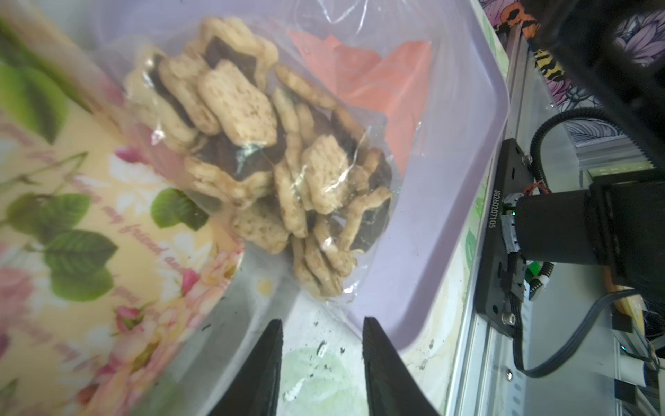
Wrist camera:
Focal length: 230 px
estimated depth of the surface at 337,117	9.6 centimetres
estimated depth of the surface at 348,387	13.3 centimetres
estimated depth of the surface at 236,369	10.4 centimetres
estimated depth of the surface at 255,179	8.5 centimetres
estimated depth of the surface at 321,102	9.5 centimetres
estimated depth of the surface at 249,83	8.6 centimetres
